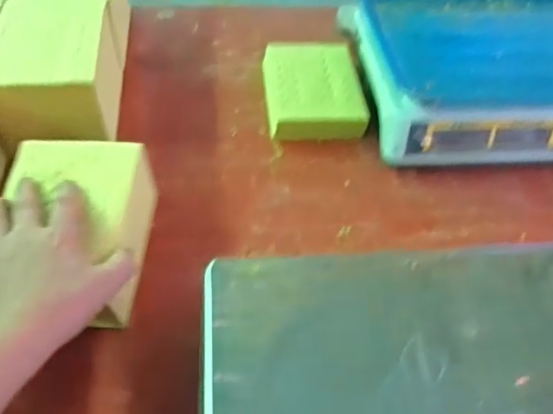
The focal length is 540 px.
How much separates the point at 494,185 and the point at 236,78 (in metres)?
0.352

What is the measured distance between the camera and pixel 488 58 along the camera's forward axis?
0.606 meters

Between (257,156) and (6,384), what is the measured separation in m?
0.371

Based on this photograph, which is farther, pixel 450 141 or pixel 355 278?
pixel 450 141

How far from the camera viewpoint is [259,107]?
0.685 meters

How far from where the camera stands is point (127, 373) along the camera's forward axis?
0.453 meters

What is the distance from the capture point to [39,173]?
1.598 feet

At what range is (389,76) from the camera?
23.09 inches

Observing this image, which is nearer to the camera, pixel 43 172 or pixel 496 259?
pixel 496 259

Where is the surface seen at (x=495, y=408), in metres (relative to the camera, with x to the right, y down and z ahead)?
(0.142, 0.131, 0.349)

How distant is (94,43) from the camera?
1.914 ft

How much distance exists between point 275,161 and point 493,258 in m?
0.281

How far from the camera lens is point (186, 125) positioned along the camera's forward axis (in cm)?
65.2

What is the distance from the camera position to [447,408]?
35.1 centimetres

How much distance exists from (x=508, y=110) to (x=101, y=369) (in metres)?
0.486

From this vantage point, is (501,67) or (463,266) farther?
(501,67)

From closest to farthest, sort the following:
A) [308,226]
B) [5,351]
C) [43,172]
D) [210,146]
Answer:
[5,351], [43,172], [308,226], [210,146]

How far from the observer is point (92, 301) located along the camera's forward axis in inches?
15.83

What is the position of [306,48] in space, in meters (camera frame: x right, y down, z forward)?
(0.040, -0.214, 0.724)

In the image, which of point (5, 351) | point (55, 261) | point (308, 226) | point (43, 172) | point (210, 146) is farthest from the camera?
point (210, 146)

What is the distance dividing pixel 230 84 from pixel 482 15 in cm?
32.8

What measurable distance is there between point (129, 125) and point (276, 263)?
0.329 metres

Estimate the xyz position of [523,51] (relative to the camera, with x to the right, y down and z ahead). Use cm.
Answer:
(28.2, -17.7, 61.5)
